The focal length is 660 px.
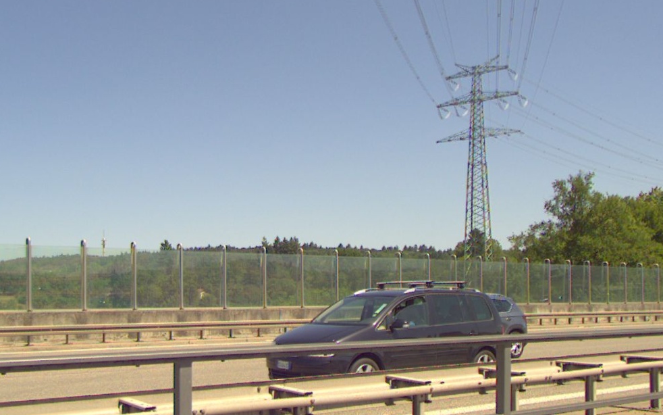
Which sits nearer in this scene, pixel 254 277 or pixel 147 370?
pixel 147 370

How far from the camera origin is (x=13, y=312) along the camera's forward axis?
21223 mm

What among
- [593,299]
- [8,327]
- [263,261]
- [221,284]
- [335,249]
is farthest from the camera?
[593,299]

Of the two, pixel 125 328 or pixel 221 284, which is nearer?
pixel 125 328

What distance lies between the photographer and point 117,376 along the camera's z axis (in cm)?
1150

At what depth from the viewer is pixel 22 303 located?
21.6m

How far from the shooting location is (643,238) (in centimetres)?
8562

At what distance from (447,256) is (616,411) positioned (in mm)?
28577

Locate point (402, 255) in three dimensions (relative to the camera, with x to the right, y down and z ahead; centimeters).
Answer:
(338, 231, 3368)

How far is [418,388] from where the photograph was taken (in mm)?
5941

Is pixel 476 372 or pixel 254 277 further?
pixel 254 277

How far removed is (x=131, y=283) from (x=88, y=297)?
1.81 meters

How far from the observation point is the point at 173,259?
2567 cm

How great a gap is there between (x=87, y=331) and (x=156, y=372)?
11856mm

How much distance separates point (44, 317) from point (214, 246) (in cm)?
755

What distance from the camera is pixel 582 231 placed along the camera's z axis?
82015mm

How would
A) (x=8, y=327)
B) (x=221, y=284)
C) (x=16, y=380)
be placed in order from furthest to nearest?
(x=221, y=284) → (x=8, y=327) → (x=16, y=380)

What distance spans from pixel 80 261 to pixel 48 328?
300 centimetres

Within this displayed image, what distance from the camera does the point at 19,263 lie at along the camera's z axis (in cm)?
2190

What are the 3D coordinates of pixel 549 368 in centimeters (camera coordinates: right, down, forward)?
(219, 160, 715)

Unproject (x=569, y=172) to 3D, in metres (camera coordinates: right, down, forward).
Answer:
(27.47, -3.69, 85.14)

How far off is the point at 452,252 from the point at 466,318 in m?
25.1

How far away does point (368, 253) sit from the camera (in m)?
32.1
